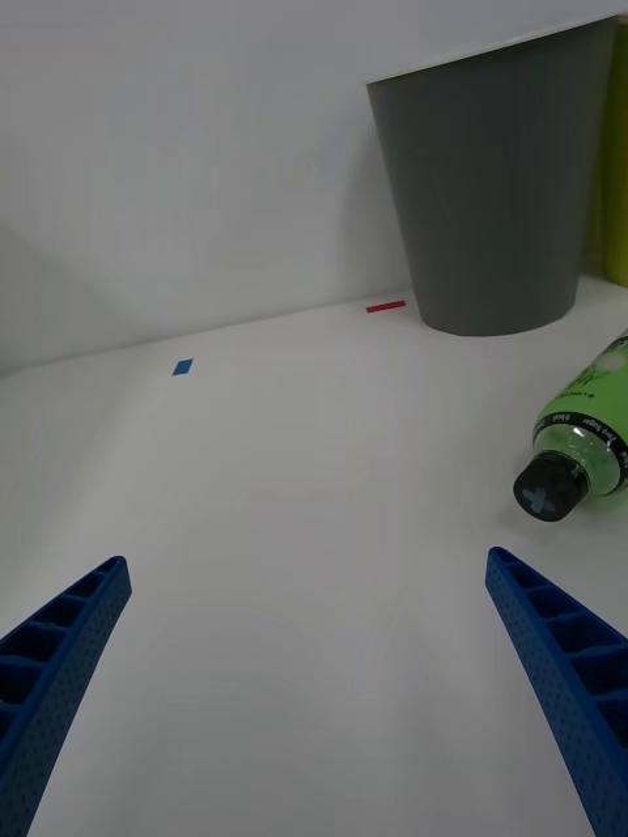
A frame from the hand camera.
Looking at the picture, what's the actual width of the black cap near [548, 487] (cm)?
3.4 cm
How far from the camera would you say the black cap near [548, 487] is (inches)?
10.1 in
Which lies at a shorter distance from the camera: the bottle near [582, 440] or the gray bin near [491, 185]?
the bottle
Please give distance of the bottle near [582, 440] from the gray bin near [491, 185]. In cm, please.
24.5 cm
